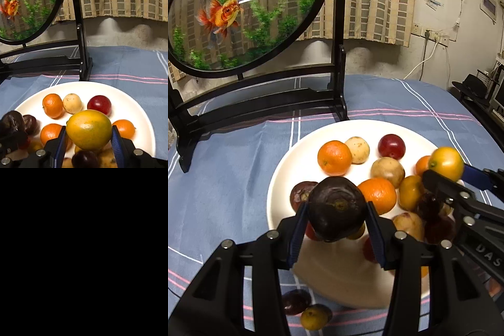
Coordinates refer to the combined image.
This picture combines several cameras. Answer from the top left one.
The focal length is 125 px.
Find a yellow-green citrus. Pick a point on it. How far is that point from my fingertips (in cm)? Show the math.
Where the fingertips would meet: pixel (91, 131), depth ≈ 12.9 cm
Yellow-green citrus: pixel (89, 128), depth ≈ 9.8 cm
Ahead = object depth - fingertip depth = 9.8 - 12.9 = -3.1 cm
Right of the fingertips ≈ -0.2 cm
Down from the fingertips ≈ -1.2 cm
Straight-line distance = √(ahead² + right² + down²) = √((-3.1)² + (-0.2)² + (-1.2)²) = 3.3 cm
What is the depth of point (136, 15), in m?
0.643
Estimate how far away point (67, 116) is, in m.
0.233
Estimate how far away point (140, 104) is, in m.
0.224
